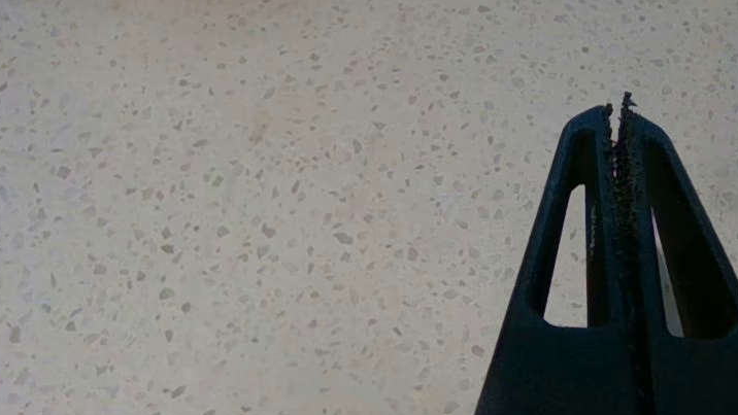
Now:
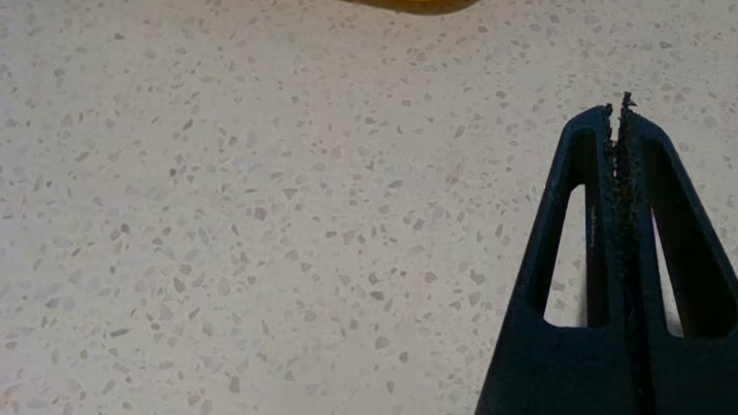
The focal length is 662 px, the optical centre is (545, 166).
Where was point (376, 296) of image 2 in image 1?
[168, 248]
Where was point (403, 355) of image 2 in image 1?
[187, 305]
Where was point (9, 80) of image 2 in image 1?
out of view
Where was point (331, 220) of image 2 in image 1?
[133, 177]
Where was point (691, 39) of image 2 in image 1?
[509, 3]
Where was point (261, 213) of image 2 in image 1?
[65, 171]
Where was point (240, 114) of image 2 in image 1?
[57, 77]
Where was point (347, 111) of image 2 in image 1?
[162, 74]
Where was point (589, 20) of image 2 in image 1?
out of view
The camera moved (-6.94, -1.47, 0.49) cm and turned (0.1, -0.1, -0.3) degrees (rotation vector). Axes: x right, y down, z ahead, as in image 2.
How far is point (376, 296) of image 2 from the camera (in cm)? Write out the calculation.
Same point in image 1: (168, 248)
Lens distortion: small
Corrected for the turn = (168, 248) rotated by (-0.1, 0.1, 0.3) degrees = (169, 247)
Parallax in x = 169 - 376 = -207 px
Pixels from centre = 169 - 545 = -376 px
Depth = (focal length · move right - pixels from centre · move ahead) / parallax = (662 · (-6.94) - (-376) · 0.49) / (-207) = (-4594.28 - (-184.24)) / (-207) = -4410.04 / (-207) = 21.3 cm
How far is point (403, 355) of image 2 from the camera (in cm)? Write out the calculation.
Same point in image 1: (187, 305)
Lens distortion: small
Corrected for the turn = (187, 305) rotated by (-0.1, 0.1, 0.3) degrees = (188, 304)
Parallax in x = 188 - 403 = -215 px
Pixels from centre = 188 - 545 = -357 px
Depth = (focal length · move right - pixels from centre · move ahead) / parallax = (662 · (-6.94) - (-357) · 0.49) / (-215) = (-4594.28 - (-174.93)) / (-215) = -4419.35 / (-215) = 20.6 cm
